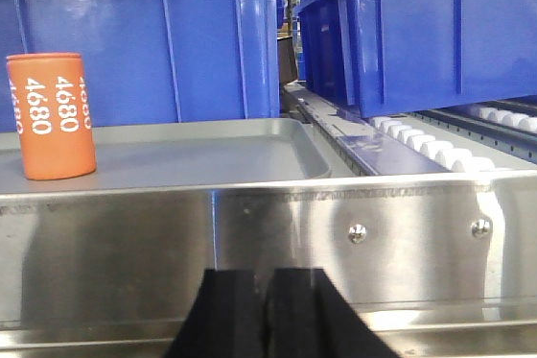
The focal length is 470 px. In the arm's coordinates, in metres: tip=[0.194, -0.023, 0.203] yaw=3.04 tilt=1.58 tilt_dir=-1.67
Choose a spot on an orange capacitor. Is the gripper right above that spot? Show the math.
Orange capacitor: pixel (50, 115)
Spot straight below the gripper: (258, 290)
Gap right in the picture ≈ -0.137 m
Gap up in the picture ≈ 0.208 m
Picture right, in the arm's axes = (cos(yaw), sin(yaw)) = (cos(3.04), sin(3.04)) = (-0.995, 0.101)
Picture up, in the arm's axes = (-sin(yaw), cos(yaw)) = (-0.101, -0.995)
Move = gap right × picture right + gap up × picture up = -0.137 × (-0.995, 0.101) + 0.208 × (-0.101, -0.995) = (0.115, -0.221) m
Target = tip + move = (0.194, -0.023) + (0.115, -0.221) = (0.309, -0.244) m
Distance to move = √(0.115² + (-0.221)²) = 0.249 m
Lined up (within 0.02 m)? 0.249 ≥ 0.02, so no
